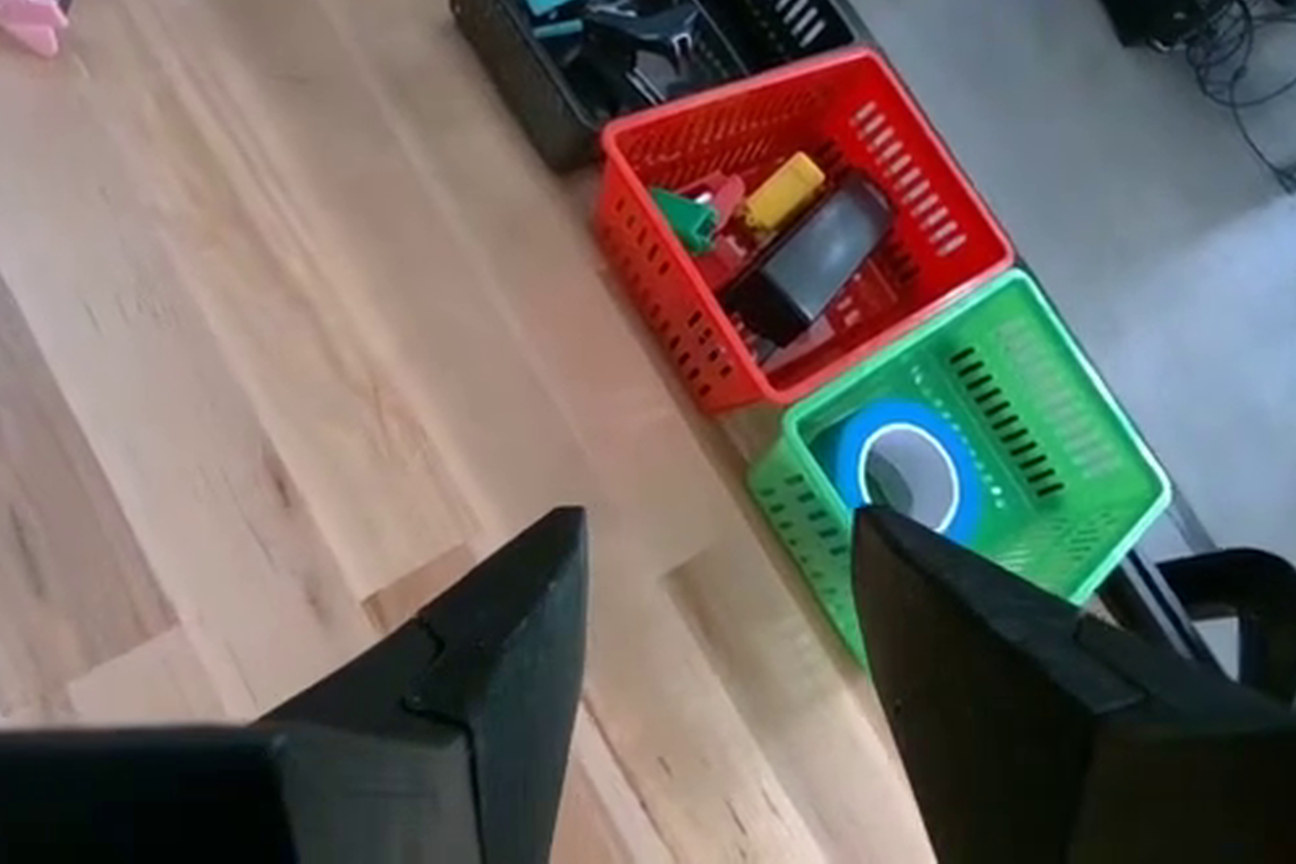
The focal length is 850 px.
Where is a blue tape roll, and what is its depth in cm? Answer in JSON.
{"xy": [894, 456], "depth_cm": 29.8}
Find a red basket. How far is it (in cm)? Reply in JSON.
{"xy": [831, 108], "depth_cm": 37.9}
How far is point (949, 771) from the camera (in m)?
0.081
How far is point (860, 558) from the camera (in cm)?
10.2
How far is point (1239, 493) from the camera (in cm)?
171.7
